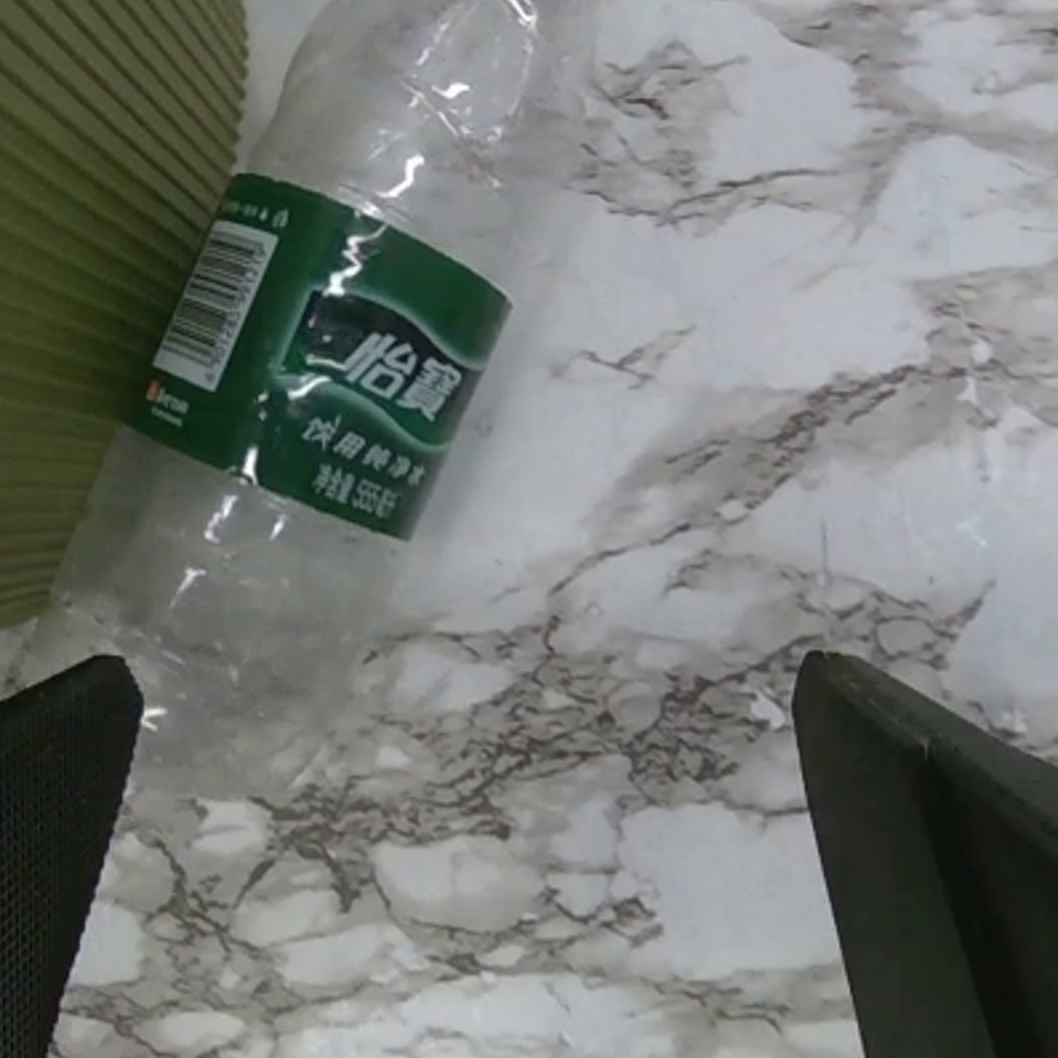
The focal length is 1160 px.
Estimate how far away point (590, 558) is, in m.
0.272
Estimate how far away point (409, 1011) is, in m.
0.277
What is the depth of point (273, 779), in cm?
27.7
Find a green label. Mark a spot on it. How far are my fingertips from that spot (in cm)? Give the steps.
Where the fingertips would meet: pixel (462, 678), depth ≈ 14.9 cm
Green label: pixel (331, 331), depth ≈ 21.5 cm
Ahead = object depth - fingertip depth = 21.5 - 14.9 = 6.6 cm
Right of the fingertips ≈ -2.8 cm
Down from the fingertips ≈ -5.6 cm
Straight-line distance = sqrt(ahead^2 + right^2 + down^2) = sqrt(6.6^2 + (-2.8)^2 + (-5.6)^2) = 9.1 cm
